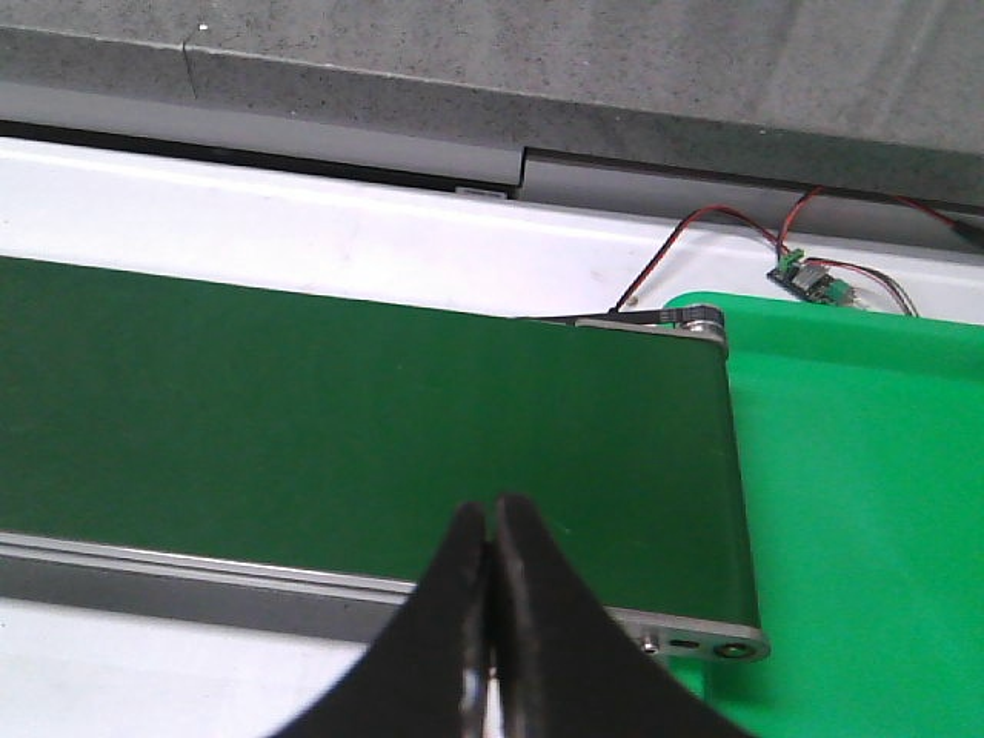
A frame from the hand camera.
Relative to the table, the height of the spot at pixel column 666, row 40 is 9.1 centimetres.
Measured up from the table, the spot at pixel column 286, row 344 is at 6.8 centimetres.
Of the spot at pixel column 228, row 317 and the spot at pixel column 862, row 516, the spot at pixel column 228, row 317 is higher.
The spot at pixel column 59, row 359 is 6.8 centimetres above the table.
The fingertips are 24.2 centimetres off the table.
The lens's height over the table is 35.1 centimetres.
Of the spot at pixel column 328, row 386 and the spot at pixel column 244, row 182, the spot at pixel column 328, row 386 is higher.
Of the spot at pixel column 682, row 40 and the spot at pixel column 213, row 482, the spot at pixel column 213, row 482 is lower.
